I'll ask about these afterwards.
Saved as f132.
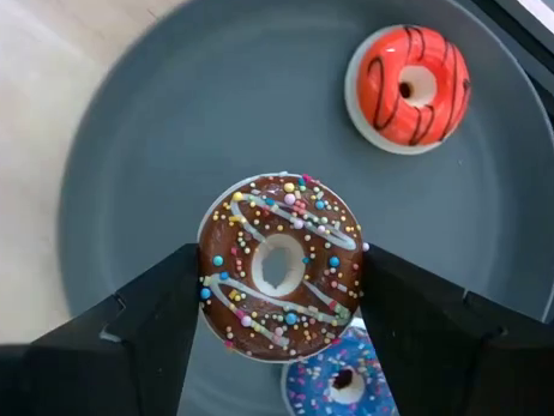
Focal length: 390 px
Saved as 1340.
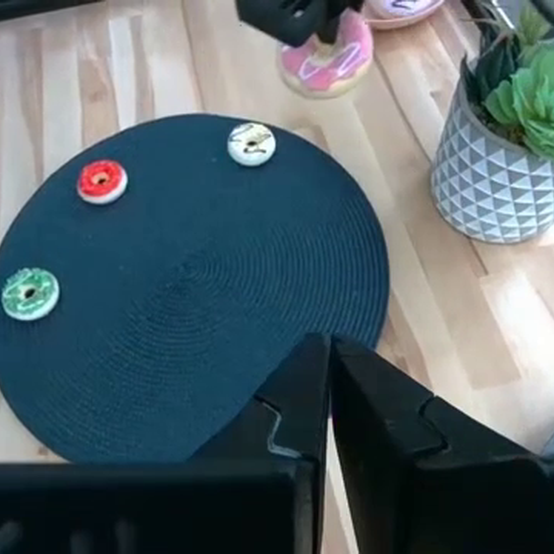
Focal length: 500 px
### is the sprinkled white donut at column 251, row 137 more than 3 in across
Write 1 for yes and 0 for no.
0

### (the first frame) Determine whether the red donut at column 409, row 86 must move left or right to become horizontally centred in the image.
left

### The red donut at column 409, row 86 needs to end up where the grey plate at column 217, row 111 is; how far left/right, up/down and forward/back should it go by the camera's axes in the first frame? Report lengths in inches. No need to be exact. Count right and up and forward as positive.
[-3, 0, 0]

